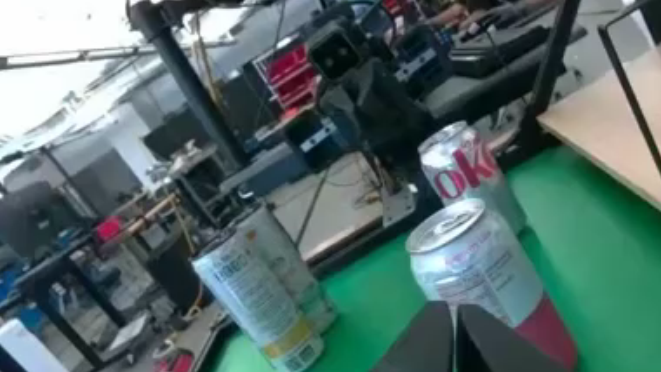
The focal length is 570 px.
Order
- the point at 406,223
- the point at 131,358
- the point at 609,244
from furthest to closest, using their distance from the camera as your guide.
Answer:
the point at 131,358
the point at 406,223
the point at 609,244

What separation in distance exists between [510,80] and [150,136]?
4616 millimetres

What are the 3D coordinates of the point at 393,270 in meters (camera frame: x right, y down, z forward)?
(0.076, 0.100, 0.661)

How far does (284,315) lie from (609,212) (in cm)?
31.7

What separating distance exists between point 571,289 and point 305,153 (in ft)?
1.012

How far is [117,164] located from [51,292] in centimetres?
159.6

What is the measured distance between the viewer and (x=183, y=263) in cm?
375.4

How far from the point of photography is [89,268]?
393.9 cm

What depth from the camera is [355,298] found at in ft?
2.150

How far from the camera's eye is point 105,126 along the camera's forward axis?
5064mm

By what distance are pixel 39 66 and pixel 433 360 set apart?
5377mm

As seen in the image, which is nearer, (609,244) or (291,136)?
(609,244)

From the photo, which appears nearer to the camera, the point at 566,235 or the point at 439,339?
the point at 439,339

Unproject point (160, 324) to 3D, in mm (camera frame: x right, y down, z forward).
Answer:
(-1091, 907, 3771)

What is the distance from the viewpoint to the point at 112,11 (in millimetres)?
4812

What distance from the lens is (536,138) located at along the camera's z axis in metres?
0.709

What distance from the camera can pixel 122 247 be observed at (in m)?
4.220

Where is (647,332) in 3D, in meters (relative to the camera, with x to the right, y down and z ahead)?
(0.189, 0.087, 0.309)

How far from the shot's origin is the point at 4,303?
4.274 m

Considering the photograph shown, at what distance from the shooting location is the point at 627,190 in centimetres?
48.0

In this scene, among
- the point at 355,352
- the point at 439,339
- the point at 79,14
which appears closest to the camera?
the point at 439,339

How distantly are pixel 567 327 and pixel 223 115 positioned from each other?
98.1 cm
